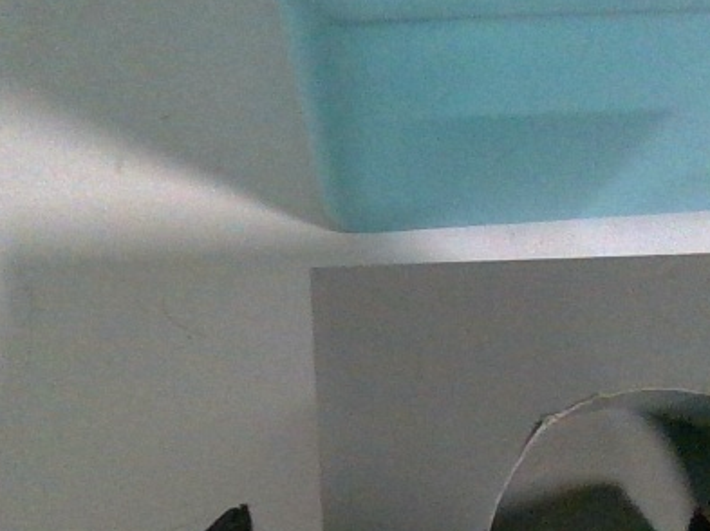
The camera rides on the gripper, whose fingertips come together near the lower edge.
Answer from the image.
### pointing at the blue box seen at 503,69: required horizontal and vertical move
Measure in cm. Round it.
1 centimetre to the right and 5 centimetres up

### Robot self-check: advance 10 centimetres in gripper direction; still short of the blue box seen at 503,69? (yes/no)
no

